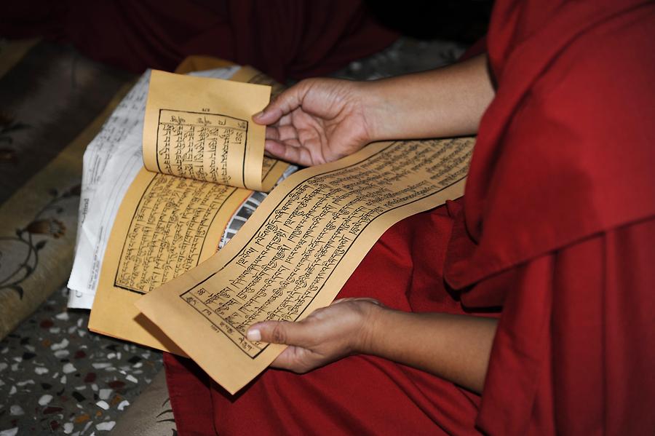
**How much distance separates the camera from the white paper sheet near (111, 183)? Measure in cm. Round it. Say it as you would aloud.**
ninety-nine centimetres

**Before the grasp: does the beige paper near (299, 252) fit within a 5 centimetres grip aperture? True or false?**
false

**distance the beige paper near (299, 252) and the white paper sheet near (111, 183)
Measure in cm. Round it. Say it as you would aloud.**
twenty-two centimetres

